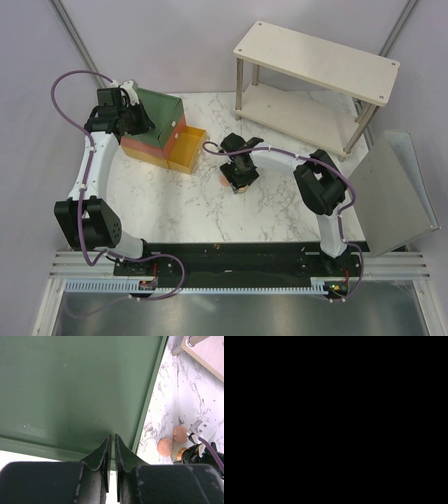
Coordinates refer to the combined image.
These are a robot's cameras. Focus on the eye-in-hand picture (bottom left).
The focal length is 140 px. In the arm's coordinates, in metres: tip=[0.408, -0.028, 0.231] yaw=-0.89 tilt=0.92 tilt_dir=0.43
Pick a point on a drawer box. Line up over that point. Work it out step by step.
Drawer box: at (70, 388)
Going straight down, the gripper lands at: (111, 437)
Gap right in the picture ≈ -0.042 m
Gap up in the picture ≈ 0.051 m
Picture right, in the arm's axes = (cos(yaw), sin(yaw)) = (cos(-0.89), sin(-0.89)) = (0.629, -0.777)
Picture up, in the arm's axes = (-sin(yaw), cos(yaw)) = (0.777, 0.629)
Move = gap right * picture right + gap up * picture up = -0.042 * (0.629, -0.777) + 0.051 * (0.777, 0.629) = (0.013, 0.065) m
Goal = tip + move = (0.408, -0.028) + (0.013, 0.065) = (0.421, 0.037) m
Distance to move = sqrt(0.013^2 + 0.065^2) = 0.066 m
Lined up before the move (within 0.02 m)? 0.066 >= 0.02, so no
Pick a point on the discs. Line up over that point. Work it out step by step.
Discs: at (165, 446)
Going straight down, the gripper lands at: (111, 437)
Gap right in the picture ≈ 0.238 m
Gap up in the picture ≈ -0.065 m
Picture right, in the arm's axes = (cos(yaw), sin(yaw)) = (cos(-0.89), sin(-0.89)) = (0.629, -0.777)
Picture up, in the arm's axes = (-sin(yaw), cos(yaw)) = (0.777, 0.629)
Move = gap right * picture right + gap up * picture up = 0.238 * (0.629, -0.777) + (-0.065) * (0.777, 0.629) = (0.099, -0.226) m
Goal = tip + move = (0.408, -0.028) + (0.099, -0.226) = (0.507, -0.254) m
Distance to move = sqrt(0.099^2 + (-0.226)^2) = 0.247 m
Lined up before the move (within 0.02 m)? 0.247 >= 0.02, so no
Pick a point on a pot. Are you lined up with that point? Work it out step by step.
Pot: at (176, 453)
Going straight down, the gripper lands at: (111, 437)
Gap right in the picture ≈ 0.284 m
Gap up in the picture ≈ -0.092 m
Picture right, in the arm's axes = (cos(yaw), sin(yaw)) = (cos(-0.89), sin(-0.89)) = (0.629, -0.777)
Picture up, in the arm's axes = (-sin(yaw), cos(yaw)) = (0.777, 0.629)
Move = gap right * picture right + gap up * picture up = 0.284 * (0.629, -0.777) + (-0.092) * (0.777, 0.629) = (0.107, -0.279) m
Goal = tip + move = (0.408, -0.028) + (0.107, -0.279) = (0.515, -0.307) m
Distance to move = sqrt(0.107^2 + (-0.279)^2) = 0.299 m
Lined up (within 0.02 m)? 0.299 >= 0.02, so no
